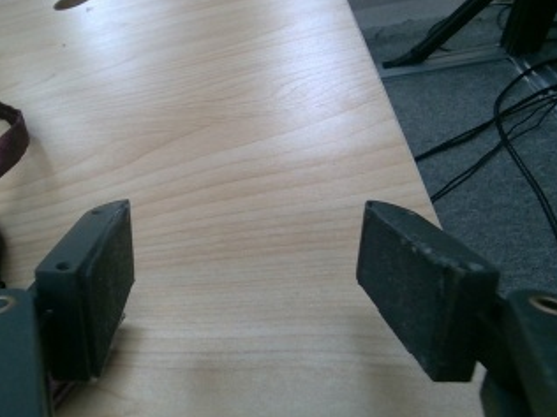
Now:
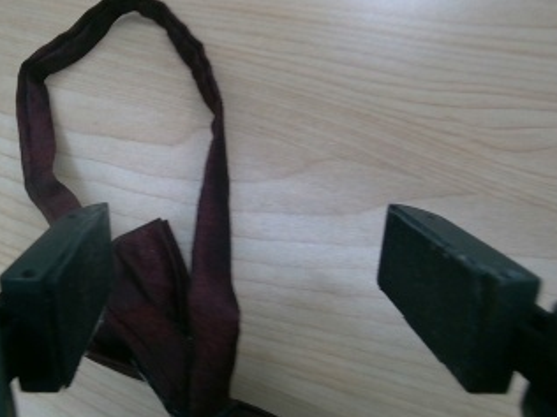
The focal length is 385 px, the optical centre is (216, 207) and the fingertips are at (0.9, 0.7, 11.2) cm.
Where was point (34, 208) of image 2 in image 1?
out of view
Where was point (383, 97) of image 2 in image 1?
[145, 102]
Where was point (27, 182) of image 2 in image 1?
out of view
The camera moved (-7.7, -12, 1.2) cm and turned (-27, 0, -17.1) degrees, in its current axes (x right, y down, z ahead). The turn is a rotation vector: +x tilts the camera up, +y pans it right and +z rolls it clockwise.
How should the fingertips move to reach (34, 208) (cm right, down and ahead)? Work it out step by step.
Same point in image 1: out of view, so can't triangulate
Estimated depth ≈ 16.2 cm
Right of the camera = (x - centre x) × depth / focal length = (34 - 216) × 16.2 / 385 = -7.7 cm
Down from the camera = (y - centre y) × depth / focal length = (208 - 207) × 16.2 / 385 = 0.0 cm
Offset = (right, down, depth) - fingertips = (-7.7, 0.0, 16.2) - (0.9, 0.7, 11.2) = (-8.6, -0.7, 5.0) cm
If I closed now, would that point be between the fingertips? no
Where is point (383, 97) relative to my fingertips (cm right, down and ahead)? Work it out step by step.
Same point in image 1: (145, 102)
Lens distortion: small
With the camera's turn undone = (145, 102) rotated by (27, 0, 17.1) degrees = (200, -165)
Shift in y = -165 - 97 = -262 px
Pixels from centre = -165 - 207 = -372 px
Depth = (focal length × move down - pixels from centre × move ahead) / shift = (385 × (-12) - (-372) × 1.2) / (-262) = (-4620 - (-446.4)) / (-262) = -4173.6 / (-262) = 15.9 cm
Right of the camera = (x - centre x) × depth / focal length = (383 - 216) × 15.9 / 385 = 6.9 cm
Down from the camera = (y - centre y) × depth / focal length = (97 - 207) × 15.9 / 385 = -4.5 cm
Offset = (right, down, depth) - fingertips = (6.9, -4.5, 15.9) - (0.9, 0.7, 11.2) = (6.0, -5.2, 4.7) cm
If I closed now, would that point be between the fingertips? no
